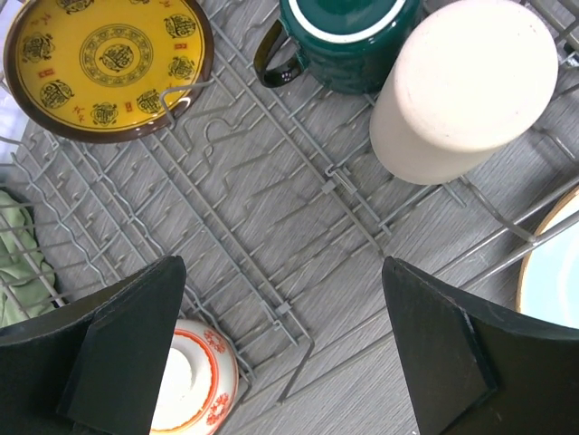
**Question:** To pan the camera from the cup toward the teal mug, which way should it turn, right or left?
**Answer:** Left.

**Question:** If someone who confuses left with right were asked to point at the object on the right here, which would they point at, the cup or the teal mug?
**Answer:** The teal mug.

